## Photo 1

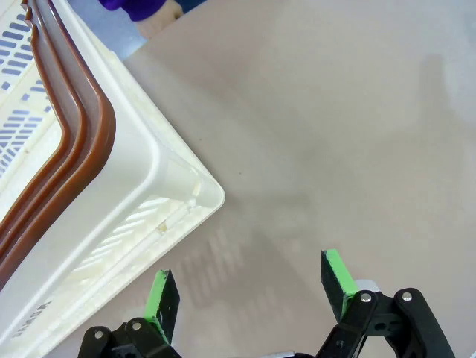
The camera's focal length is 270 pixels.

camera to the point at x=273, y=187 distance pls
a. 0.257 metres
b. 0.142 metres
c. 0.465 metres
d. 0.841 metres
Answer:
a
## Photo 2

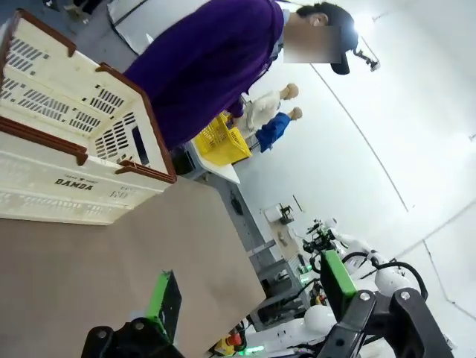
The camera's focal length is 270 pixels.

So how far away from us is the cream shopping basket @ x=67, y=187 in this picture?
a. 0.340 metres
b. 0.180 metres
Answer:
a
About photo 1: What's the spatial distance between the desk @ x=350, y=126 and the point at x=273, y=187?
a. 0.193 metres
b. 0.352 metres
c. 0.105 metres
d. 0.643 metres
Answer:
c
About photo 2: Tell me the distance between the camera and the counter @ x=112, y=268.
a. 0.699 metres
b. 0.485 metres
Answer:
b
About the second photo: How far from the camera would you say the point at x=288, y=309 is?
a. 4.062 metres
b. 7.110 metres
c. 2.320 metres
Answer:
c
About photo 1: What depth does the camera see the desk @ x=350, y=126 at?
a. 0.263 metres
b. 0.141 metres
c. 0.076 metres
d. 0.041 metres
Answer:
a
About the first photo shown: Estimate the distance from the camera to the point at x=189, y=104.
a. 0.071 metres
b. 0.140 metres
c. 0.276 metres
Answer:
c
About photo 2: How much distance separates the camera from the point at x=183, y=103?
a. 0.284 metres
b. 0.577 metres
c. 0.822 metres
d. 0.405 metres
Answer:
c
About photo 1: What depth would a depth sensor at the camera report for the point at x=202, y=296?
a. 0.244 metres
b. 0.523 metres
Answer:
a
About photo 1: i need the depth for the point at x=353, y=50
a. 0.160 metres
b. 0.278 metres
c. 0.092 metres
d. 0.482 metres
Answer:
b
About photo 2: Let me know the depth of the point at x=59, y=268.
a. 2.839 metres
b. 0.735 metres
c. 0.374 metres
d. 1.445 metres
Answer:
c
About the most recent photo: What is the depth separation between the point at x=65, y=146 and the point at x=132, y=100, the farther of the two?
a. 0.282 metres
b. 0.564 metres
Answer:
a
